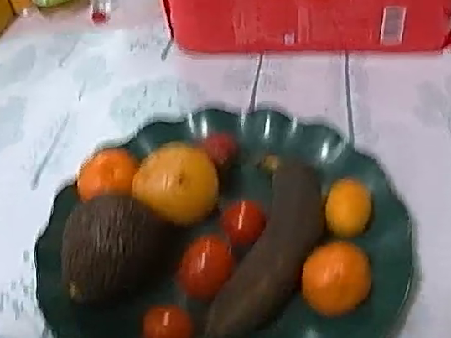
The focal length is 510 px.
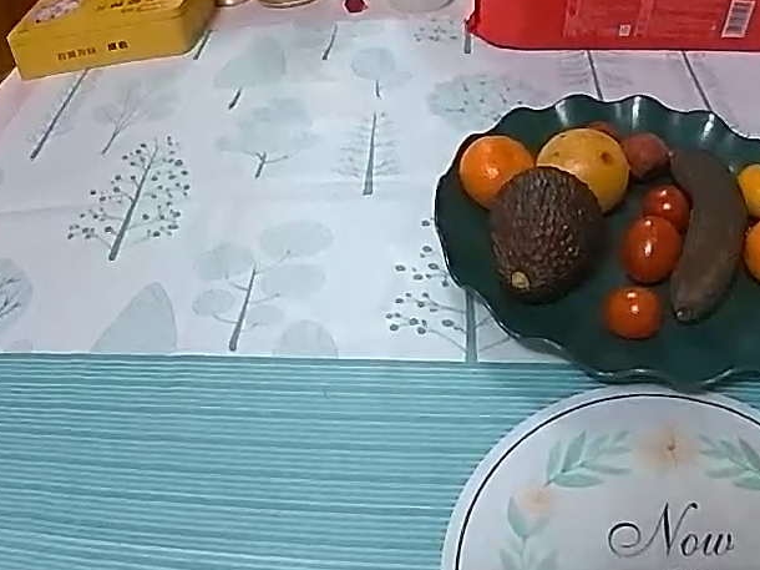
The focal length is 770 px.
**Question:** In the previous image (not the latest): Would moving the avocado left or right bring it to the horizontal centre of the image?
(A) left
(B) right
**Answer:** (B)

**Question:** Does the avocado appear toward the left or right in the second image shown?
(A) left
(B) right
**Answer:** (B)

